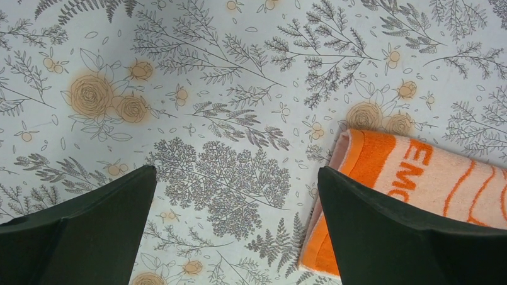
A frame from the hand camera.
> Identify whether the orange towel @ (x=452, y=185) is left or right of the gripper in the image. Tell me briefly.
Confirmed: right.
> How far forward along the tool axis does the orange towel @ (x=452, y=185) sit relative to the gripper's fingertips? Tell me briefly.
6.8 centimetres along the approach axis.
